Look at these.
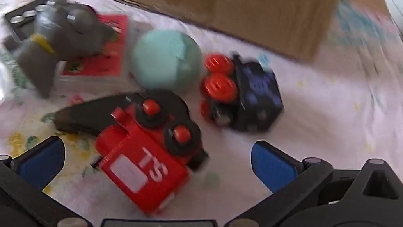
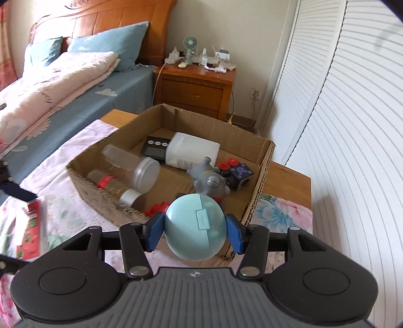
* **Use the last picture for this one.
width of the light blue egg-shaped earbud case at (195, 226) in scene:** 5cm.
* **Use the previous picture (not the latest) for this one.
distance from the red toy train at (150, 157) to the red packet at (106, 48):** 11cm.
